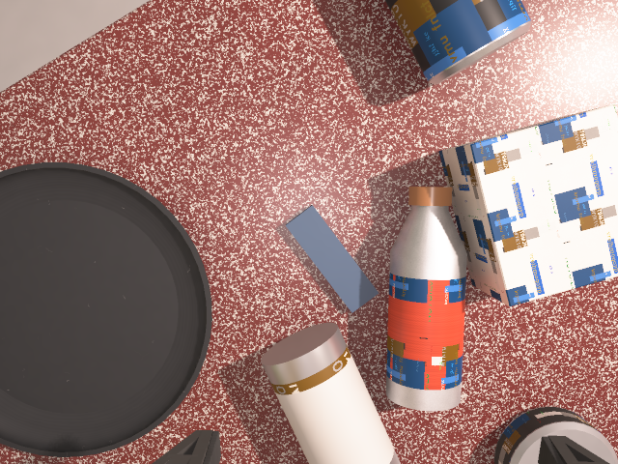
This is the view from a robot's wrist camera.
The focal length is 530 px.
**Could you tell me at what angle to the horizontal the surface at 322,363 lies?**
22°

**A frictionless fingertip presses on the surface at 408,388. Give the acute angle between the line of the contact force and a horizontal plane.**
54°

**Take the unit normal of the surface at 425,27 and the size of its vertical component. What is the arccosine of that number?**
56°

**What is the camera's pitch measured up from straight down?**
6°

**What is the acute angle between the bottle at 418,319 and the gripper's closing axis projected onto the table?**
89°

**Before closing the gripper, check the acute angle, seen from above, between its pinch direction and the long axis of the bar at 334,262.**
53°

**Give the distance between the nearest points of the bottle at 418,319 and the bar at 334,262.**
1 cm

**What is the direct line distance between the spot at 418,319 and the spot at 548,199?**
11 cm

